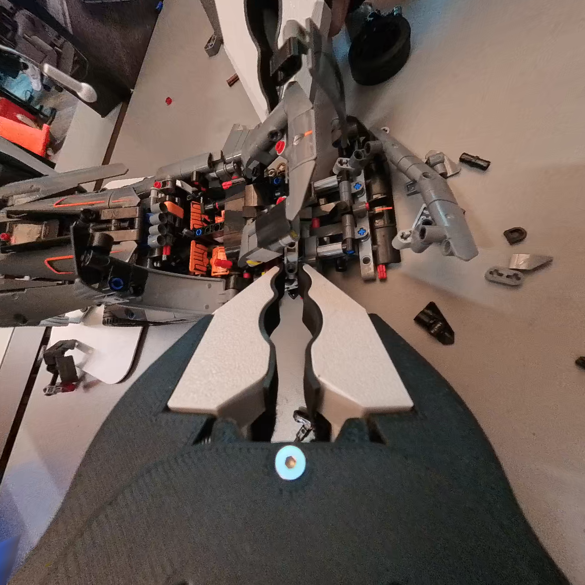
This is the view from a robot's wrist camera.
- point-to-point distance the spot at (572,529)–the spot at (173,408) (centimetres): 16.7
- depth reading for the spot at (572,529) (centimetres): 10.2
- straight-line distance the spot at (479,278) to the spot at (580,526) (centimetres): 11.1
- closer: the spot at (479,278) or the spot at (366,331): spot at (366,331)
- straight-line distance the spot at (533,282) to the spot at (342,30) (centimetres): 25.0
